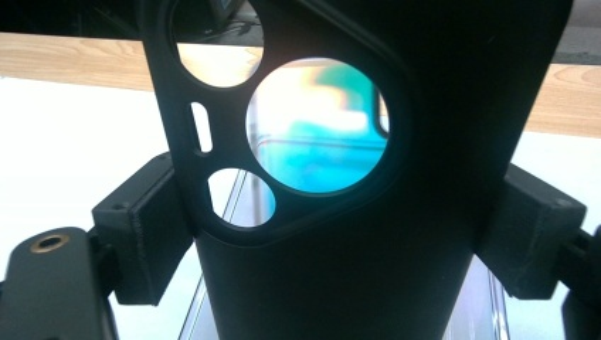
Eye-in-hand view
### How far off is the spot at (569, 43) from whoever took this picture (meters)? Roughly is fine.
Estimated at 1.20 m.

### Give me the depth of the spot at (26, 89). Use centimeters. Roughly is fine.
About 32 cm.

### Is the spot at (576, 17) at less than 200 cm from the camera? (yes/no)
Yes

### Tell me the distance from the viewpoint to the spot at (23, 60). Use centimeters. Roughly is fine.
That's 39 cm.

